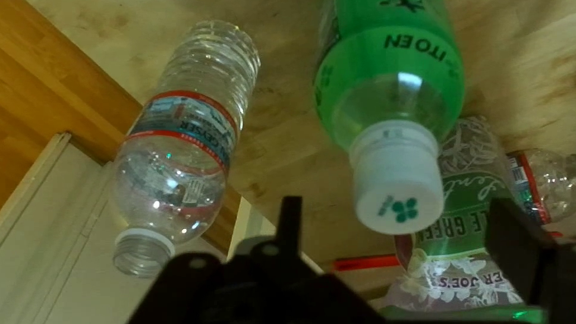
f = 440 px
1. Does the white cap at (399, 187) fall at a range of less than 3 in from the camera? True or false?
false
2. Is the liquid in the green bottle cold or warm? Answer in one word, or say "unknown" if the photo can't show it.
Unknown
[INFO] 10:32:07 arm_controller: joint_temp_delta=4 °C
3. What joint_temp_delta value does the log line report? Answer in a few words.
4 °C
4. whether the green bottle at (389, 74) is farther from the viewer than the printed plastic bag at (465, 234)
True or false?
false
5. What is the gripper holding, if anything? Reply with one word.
Nothing
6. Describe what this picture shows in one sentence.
A dark gripper is in front of a wooden surface with clear plastic bottles, a green bottle with a white cap, and a printed bag with a green label.
